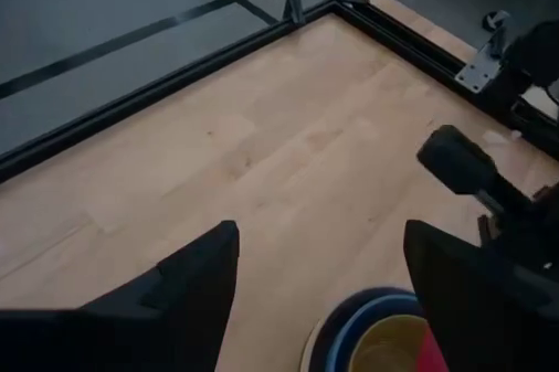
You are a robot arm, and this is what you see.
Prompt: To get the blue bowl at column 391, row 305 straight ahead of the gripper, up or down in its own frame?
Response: Down

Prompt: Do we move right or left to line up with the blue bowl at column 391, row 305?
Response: Right

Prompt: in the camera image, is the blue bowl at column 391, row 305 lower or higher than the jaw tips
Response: Lower

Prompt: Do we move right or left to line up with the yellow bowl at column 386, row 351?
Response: Right

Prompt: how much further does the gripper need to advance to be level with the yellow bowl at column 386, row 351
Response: 6.3in

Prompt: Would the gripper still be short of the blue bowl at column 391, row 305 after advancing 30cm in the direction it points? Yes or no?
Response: No

